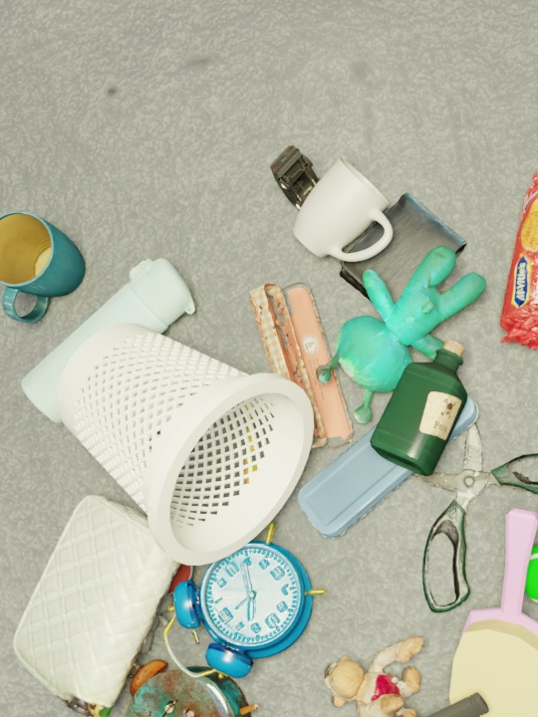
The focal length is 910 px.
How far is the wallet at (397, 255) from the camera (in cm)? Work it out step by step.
Edge pixels: (356, 290), (436, 216)
Actual span ≈ 11.5 cm
Apparent span = √((436 - 356)² + (290 - 216)²) = 109 px
Depth = focal length · actual span / apparent span = 910 · 11.5 / 109 = 96.0 cm
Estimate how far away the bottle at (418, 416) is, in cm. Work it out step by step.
Edge pixels: (455, 342), (396, 464)
Actual span ≈ 13.3 cm
Apparent span = √((455 - 396)² + (464 - 342)²) = 136 px
Depth = focal length · actual span / apparent span = 910 · 13.3 / 136 = 89.0 cm
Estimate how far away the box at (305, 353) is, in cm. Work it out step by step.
Edge pixels: (270, 282), (320, 447)
Actual span ≈ 18.2 cm
Apparent span = √((320 - 270)² + (447 - 282)²) = 172 px
Depth = focal length · actual span / apparent span = 910 · 18.2 / 172 = 96.3 cm
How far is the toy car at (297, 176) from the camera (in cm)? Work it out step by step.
Edge pixels: (276, 158), (310, 192)
Actual span ≈ 5.1 cm
Apparent span = √((310 - 276)² + (192 - 158)²) = 48 px
Depth = focal length · actual span / apparent span = 910 · 5.1 / 48 = 96.7 cm
